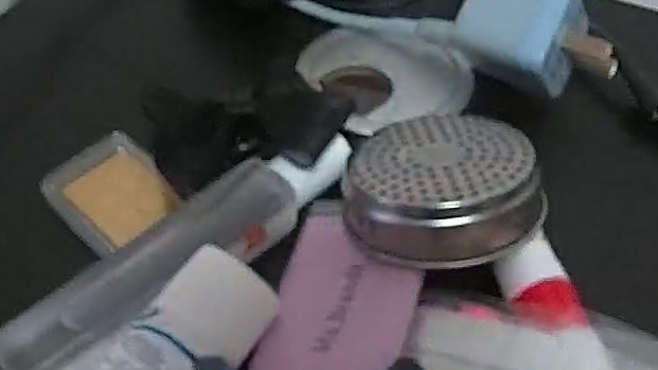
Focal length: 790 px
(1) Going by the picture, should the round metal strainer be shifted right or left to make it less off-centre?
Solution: Left.
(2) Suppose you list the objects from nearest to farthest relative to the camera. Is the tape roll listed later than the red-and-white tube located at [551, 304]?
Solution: Yes.
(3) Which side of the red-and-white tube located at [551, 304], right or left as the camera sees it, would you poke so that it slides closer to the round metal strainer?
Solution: Right.
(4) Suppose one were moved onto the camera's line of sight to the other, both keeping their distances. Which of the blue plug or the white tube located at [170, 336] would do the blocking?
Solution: The white tube.
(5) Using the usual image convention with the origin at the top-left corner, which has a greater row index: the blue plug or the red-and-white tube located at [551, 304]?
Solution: The red-and-white tube.
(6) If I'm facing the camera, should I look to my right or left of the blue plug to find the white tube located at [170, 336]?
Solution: Right.
